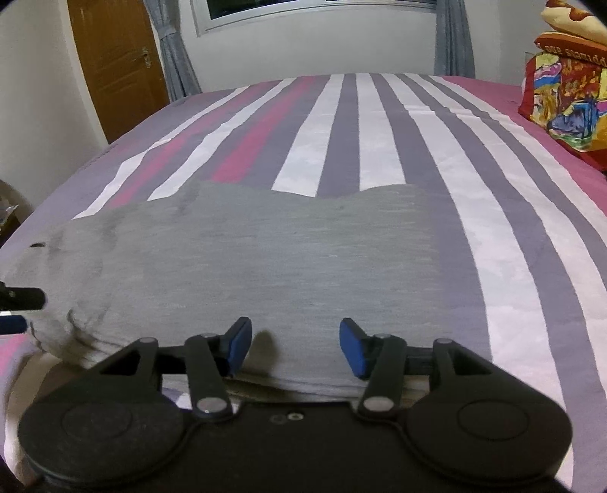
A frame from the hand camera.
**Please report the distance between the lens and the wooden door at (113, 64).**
Roughly 1459 mm from the viewpoint.

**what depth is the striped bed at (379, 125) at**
The striped bed at (379, 125) sits about 434 mm away.

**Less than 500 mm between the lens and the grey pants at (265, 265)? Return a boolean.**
true

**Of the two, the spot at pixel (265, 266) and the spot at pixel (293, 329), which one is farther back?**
The spot at pixel (265, 266) is deeper.

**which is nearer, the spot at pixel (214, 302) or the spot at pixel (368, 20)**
Closer: the spot at pixel (214, 302)

